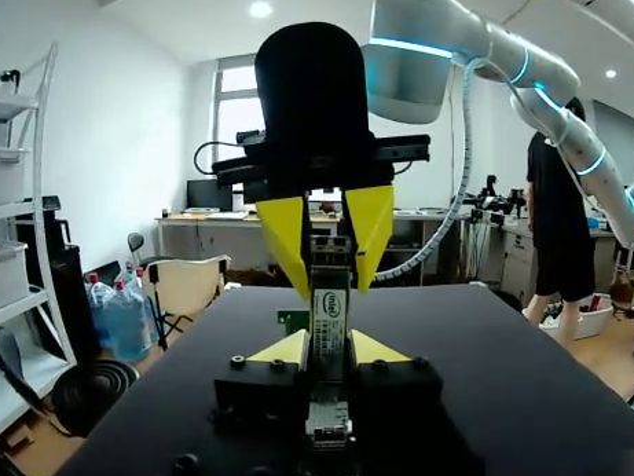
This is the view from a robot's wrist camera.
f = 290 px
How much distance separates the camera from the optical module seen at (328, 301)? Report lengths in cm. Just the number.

12.2

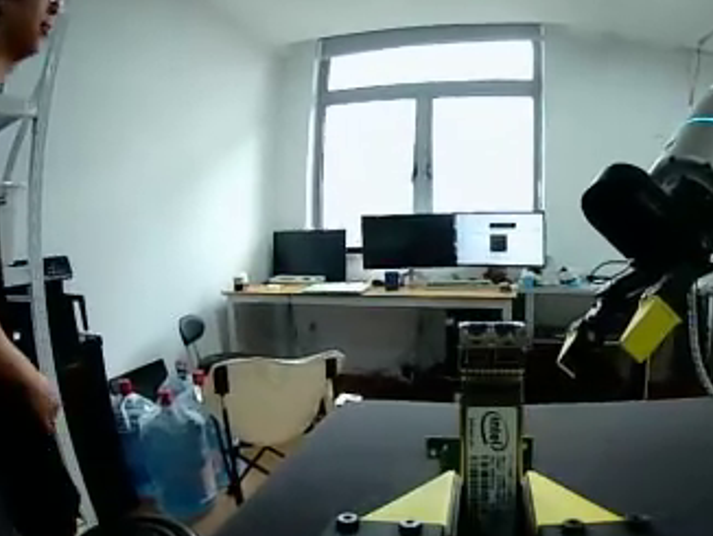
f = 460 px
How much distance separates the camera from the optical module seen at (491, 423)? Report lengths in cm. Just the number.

11.6

